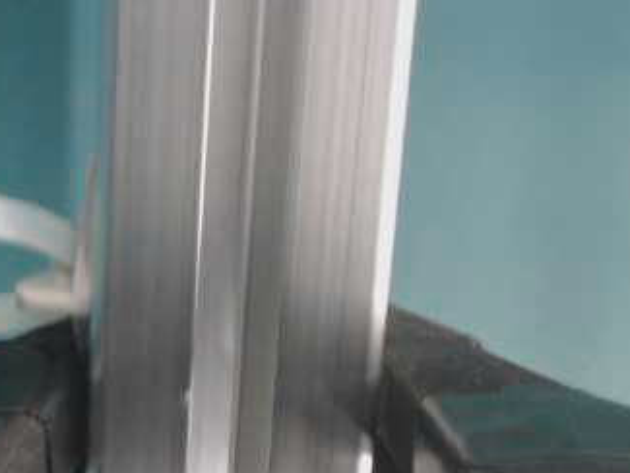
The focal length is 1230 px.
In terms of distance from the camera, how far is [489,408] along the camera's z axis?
98mm

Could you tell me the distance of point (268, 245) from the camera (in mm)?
114

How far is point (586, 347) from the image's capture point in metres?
0.32

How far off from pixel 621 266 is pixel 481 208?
38 millimetres

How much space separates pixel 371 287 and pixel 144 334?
0.070 ft

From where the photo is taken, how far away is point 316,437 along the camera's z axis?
117mm

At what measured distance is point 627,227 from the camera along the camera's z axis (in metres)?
0.31

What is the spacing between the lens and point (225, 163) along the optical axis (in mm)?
113

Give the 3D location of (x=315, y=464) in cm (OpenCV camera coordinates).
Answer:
(0.0, 2.2, 11.7)

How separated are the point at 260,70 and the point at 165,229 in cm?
1.7

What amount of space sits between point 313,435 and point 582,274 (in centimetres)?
20.4

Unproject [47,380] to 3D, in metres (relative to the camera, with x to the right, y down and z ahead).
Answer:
(-0.023, 0.013, 0.107)

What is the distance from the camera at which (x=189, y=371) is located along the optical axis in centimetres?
11.4

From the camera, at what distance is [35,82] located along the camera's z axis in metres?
0.29

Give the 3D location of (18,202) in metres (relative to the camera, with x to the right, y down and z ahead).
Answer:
(-0.071, -0.008, 0.294)

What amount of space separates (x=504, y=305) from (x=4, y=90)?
133 millimetres

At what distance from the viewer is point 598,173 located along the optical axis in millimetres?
303
